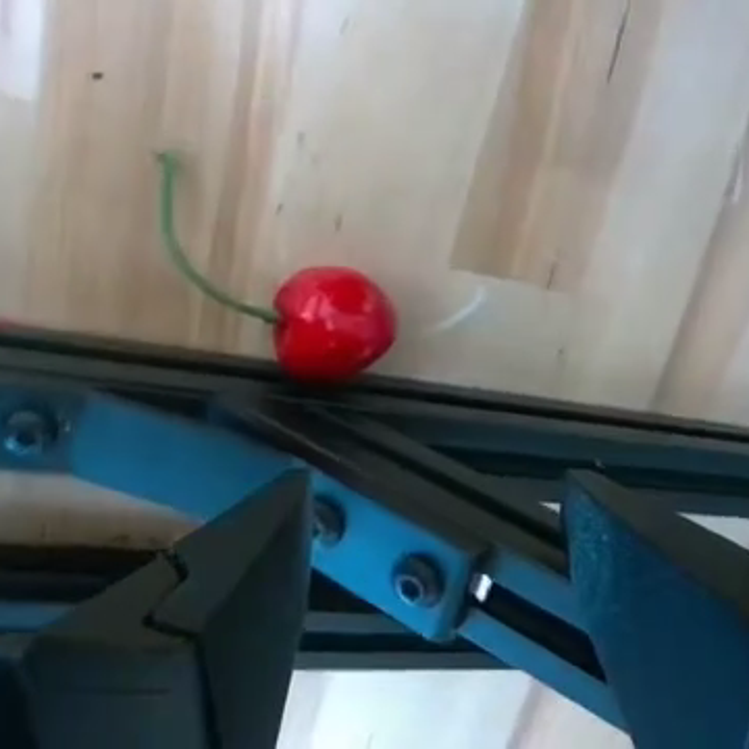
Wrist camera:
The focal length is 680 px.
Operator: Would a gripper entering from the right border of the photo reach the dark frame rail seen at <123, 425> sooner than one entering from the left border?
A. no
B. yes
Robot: A. no
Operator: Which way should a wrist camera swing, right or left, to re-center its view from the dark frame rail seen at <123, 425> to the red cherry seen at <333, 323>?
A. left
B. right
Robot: B. right
